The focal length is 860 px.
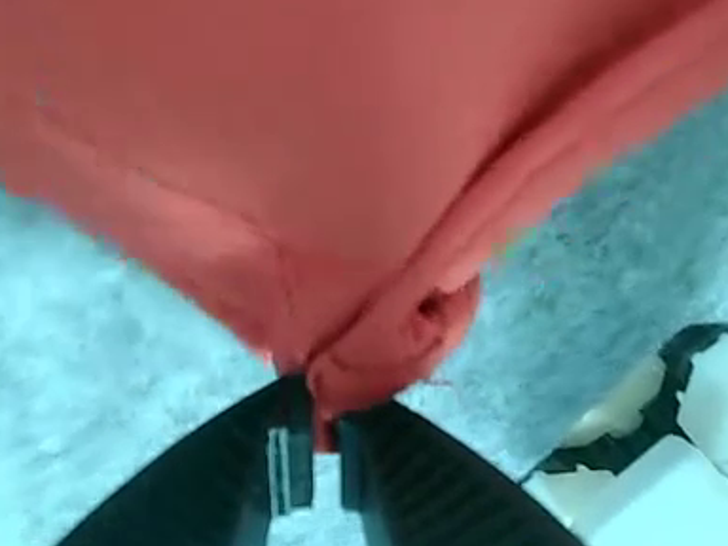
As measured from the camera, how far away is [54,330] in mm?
127

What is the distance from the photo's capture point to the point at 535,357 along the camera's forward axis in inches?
8.03

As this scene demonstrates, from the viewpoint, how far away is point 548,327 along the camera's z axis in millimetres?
195

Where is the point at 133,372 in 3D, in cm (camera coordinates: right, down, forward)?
(-3.8, 1.6, 14.3)

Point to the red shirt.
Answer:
(332,88)

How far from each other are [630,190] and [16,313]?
0.110 m

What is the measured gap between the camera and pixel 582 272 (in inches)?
7.15

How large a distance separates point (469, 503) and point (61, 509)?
0.099 m

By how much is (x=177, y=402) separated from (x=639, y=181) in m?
0.095

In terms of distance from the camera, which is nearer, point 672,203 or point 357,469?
point 357,469

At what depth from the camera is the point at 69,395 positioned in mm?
141

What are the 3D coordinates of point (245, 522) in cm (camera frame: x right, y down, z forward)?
(-1.4, 2.9, 10.1)

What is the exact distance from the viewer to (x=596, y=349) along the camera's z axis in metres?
0.214

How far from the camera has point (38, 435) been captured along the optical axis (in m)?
0.147

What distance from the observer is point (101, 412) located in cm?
14.9

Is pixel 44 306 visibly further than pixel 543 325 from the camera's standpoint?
No

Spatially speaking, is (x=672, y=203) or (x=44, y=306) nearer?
(x=44, y=306)

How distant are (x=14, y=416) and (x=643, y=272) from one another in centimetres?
13.1
